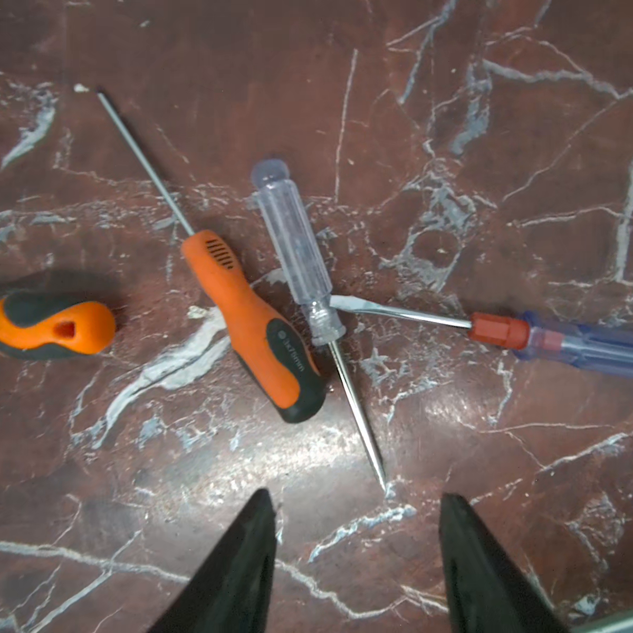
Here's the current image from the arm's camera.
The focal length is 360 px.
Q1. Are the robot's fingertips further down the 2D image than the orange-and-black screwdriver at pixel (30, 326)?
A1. yes

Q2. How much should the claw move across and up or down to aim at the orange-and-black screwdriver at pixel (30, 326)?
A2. left 0.128 m, then up 0.022 m

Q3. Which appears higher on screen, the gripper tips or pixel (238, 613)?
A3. the gripper tips

